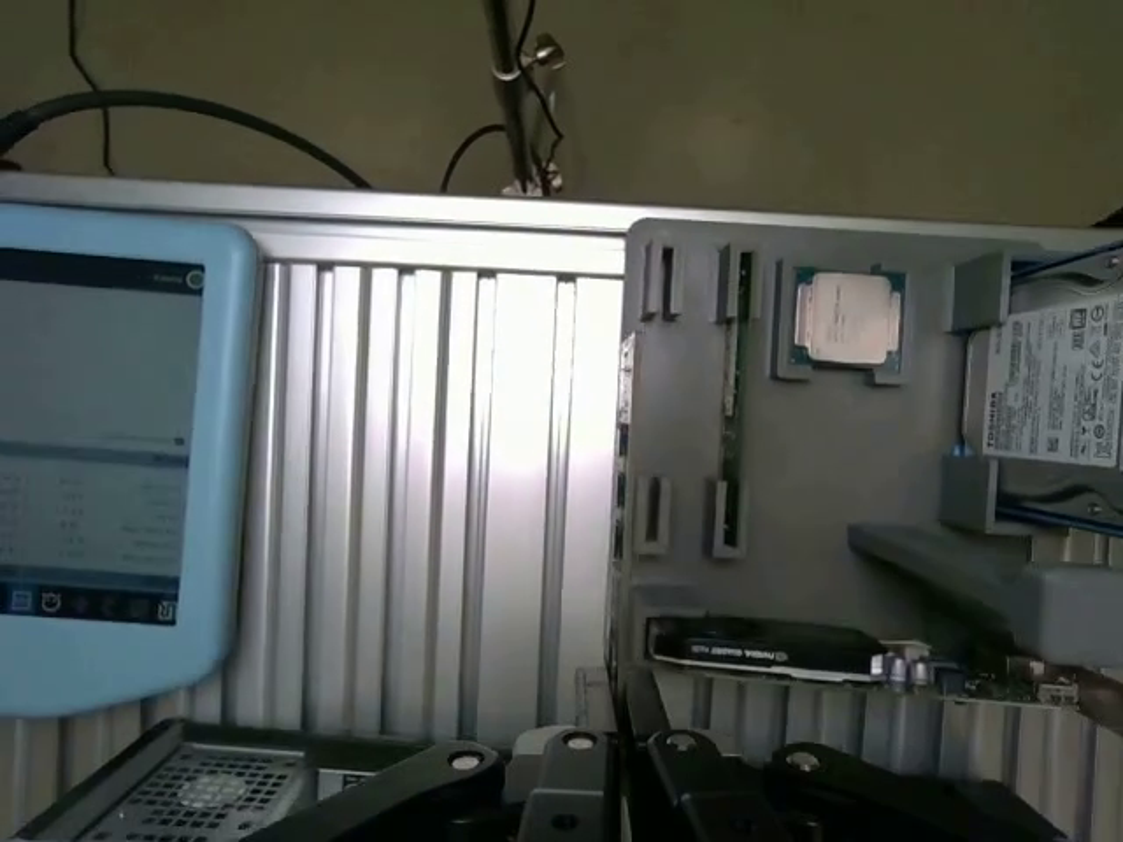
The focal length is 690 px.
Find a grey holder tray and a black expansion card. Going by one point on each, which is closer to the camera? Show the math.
Grey holder tray: at (685, 474), depth ~ 33.7 cm
Black expansion card: at (772, 649), depth ~ 26.8 cm
Compare the depths: 26.8 < 33.7
Closer to the camera: black expansion card
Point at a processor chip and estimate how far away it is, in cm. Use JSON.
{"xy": [846, 320], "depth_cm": 32.4}
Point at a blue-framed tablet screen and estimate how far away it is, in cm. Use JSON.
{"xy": [107, 455], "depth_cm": 31.0}
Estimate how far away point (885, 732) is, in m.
0.350
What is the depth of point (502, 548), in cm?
34.5
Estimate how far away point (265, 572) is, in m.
0.343
